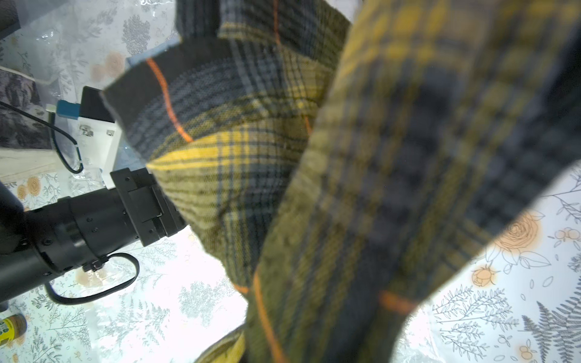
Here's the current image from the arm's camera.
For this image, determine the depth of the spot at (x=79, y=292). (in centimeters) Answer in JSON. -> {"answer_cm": 39}
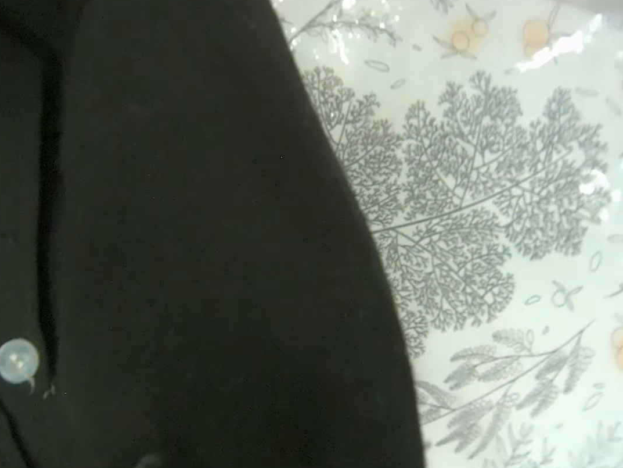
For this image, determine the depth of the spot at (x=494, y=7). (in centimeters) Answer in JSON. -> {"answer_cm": 16}
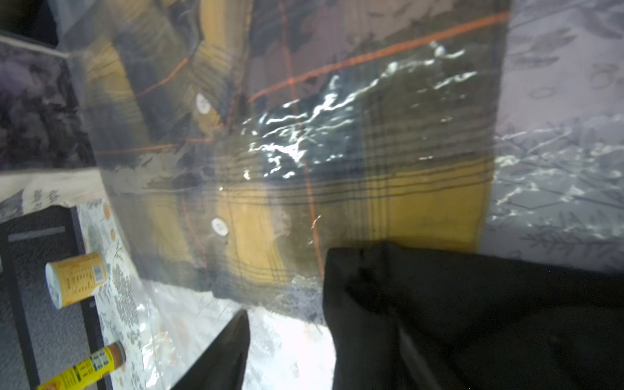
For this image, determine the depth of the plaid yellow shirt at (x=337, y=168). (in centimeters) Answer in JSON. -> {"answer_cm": 9}
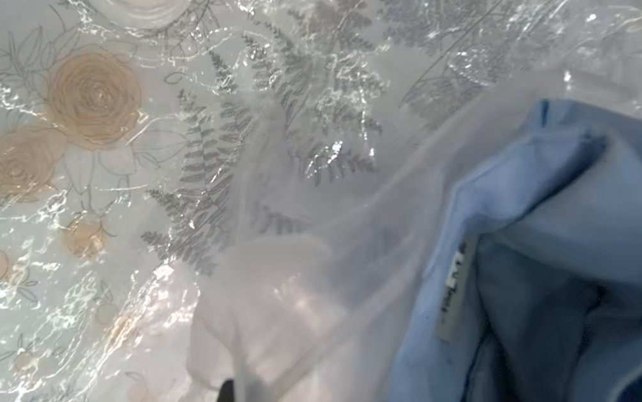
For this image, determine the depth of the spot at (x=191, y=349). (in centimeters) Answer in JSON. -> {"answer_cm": 20}
